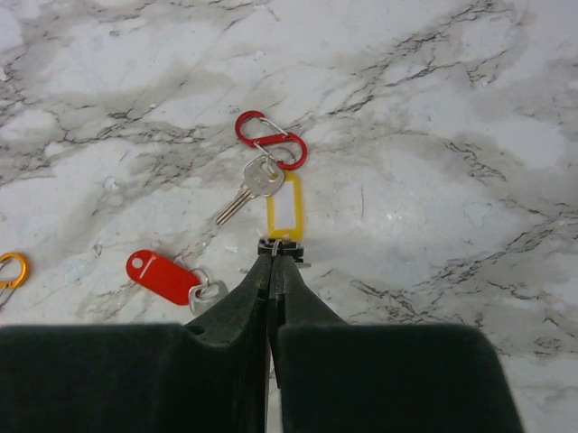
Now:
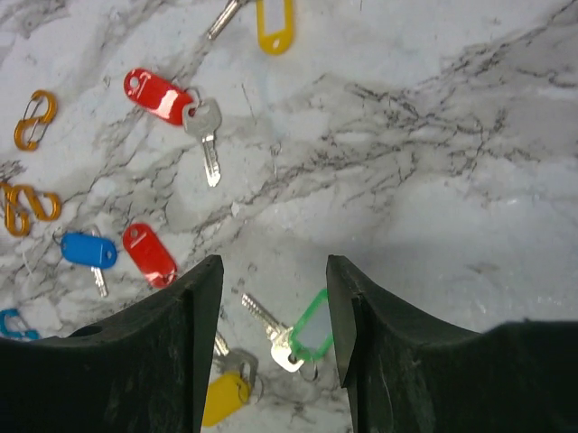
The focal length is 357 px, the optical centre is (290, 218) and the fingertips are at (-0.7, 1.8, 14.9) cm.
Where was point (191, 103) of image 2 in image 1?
[198, 285]
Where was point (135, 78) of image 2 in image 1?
[138, 258]
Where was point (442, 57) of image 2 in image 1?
[430, 265]
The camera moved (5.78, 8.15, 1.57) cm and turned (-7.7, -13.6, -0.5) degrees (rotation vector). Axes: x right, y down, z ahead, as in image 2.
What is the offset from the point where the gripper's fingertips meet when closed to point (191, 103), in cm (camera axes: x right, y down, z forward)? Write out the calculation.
In image 1: (198, 285)
Lens distortion: small
Without the rotation = (198, 285) rotated by (7.7, 13.6, 0.5) degrees = (285, 234)
Parallax in y = 234 - 103 = 131 px
Pixels from centre = 234 - 218 = 16 px
Depth = (focal length * move down - pixels from centre * move ahead) / parallax = (357 * 8.15 - 16 * 1.57) / 131 = (2909.55 - 25.12) / 131 = 2884.43 / 131 = 22.0 cm
Right of the camera = (x - centre x) * depth / focal length = (191 - 290) * 22.0 / 357 = -6.1 cm
Down from the camera = (y - centre y) * depth / focal length = (103 - 218) * 22.0 / 357 = -7.1 cm
From the fingertips = (right, down, depth) - fingertips = (-6.1, -7.1, 22.0) - (-0.7, 1.8, 14.9) = (-5.4, -8.9, 7.1) cm
Would closing now pinch that exact spot? no
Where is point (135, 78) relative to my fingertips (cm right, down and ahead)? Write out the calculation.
In image 1: (138, 258)
Lens distortion: small
Without the rotation = (138, 258) rotated by (7.7, 13.6, 0.5) degrees = (231, 208)
Parallax in y = 208 - 78 = 130 px
Pixels from centre = 208 - 218 = -10 px
Depth = (focal length * move down - pixels from centre * move ahead) / parallax = (357 * 8.15 - (-10) * 1.57) / 130 = (2909.55 - (-15.7)) / 130 = 2925.25 / 130 = 22.5 cm
Right of the camera ≈ -9.9 cm
Down from the camera ≈ -9.0 cm
From the fingertips = (right, down, depth) - fingertips = (-9.9, -9.0, 22.5) - (-0.7, 1.8, 14.9) = (-9.2, -10.8, 7.6) cm
Would closing now pinch that exact spot? no
